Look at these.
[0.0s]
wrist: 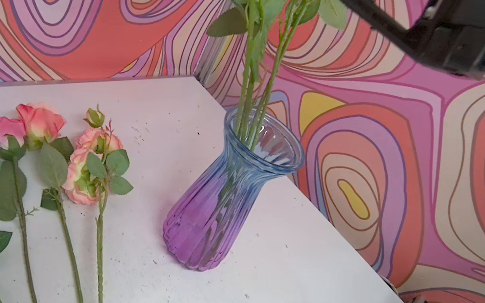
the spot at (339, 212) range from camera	769mm
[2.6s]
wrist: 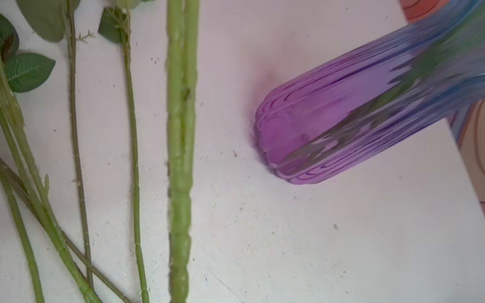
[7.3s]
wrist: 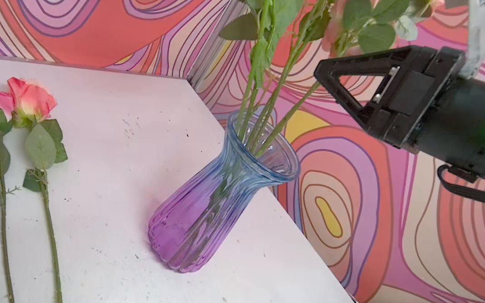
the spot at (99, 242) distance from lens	376mm
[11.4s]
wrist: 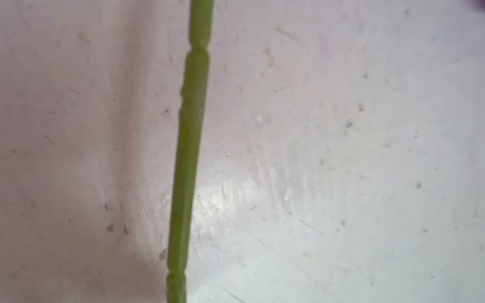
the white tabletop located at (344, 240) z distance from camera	129mm
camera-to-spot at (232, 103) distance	94mm
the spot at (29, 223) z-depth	75mm
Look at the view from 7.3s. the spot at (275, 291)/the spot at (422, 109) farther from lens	The spot at (275, 291)
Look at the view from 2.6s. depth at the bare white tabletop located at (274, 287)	318mm
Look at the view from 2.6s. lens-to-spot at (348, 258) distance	388mm
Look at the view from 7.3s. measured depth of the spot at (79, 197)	401mm
